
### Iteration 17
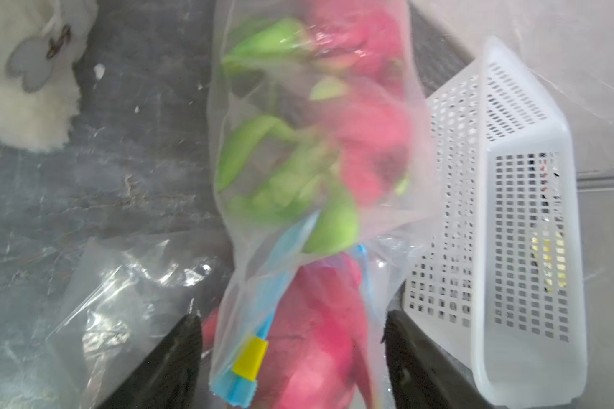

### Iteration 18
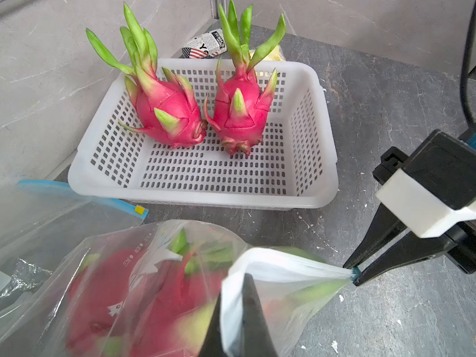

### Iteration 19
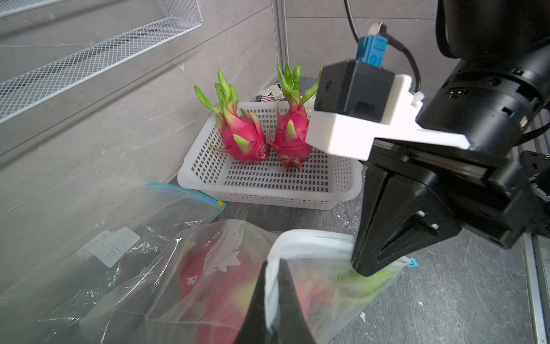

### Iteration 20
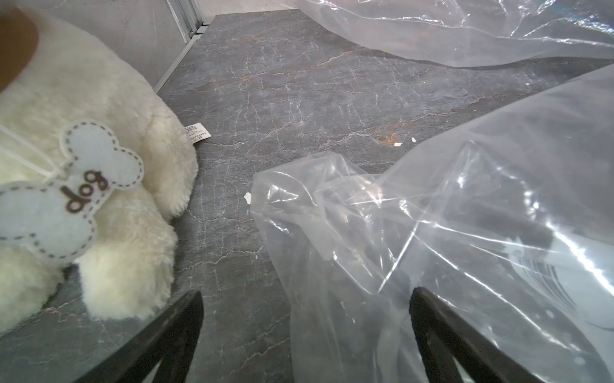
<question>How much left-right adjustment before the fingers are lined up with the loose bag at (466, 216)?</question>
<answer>Right 107 millimetres</answer>
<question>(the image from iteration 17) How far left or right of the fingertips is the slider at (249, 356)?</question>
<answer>Left 17 millimetres</answer>
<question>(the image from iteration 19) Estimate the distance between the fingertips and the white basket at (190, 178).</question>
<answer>About 345 millimetres</answer>
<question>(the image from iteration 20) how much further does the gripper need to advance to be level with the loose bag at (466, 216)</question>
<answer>About 56 millimetres</answer>
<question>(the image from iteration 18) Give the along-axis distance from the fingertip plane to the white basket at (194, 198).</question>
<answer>About 165 millimetres</answer>
